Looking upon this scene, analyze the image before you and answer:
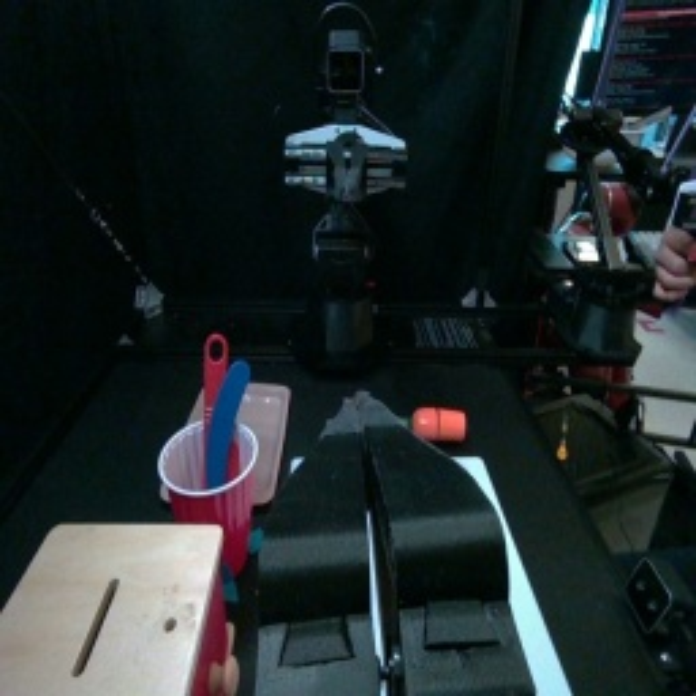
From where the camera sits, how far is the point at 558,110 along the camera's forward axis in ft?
2.156

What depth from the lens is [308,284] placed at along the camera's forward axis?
80.0 centimetres

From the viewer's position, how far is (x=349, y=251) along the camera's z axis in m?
0.561

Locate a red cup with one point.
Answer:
[207, 520]
